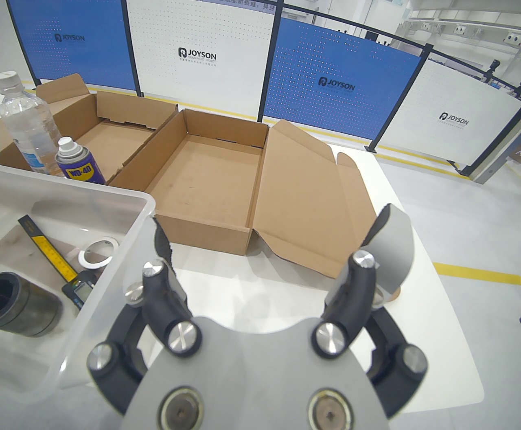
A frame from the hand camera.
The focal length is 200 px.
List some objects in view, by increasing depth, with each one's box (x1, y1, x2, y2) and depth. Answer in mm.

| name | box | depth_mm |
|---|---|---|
| yellow black digital caliper | [18, 215, 96, 309] | 221 |
| white ring | [78, 237, 118, 270] | 238 |
| blue WD-40 can | [55, 137, 105, 184] | 253 |
| open cardboard box | [111, 110, 376, 277] | 404 |
| open cardboard box | [0, 74, 178, 183] | 475 |

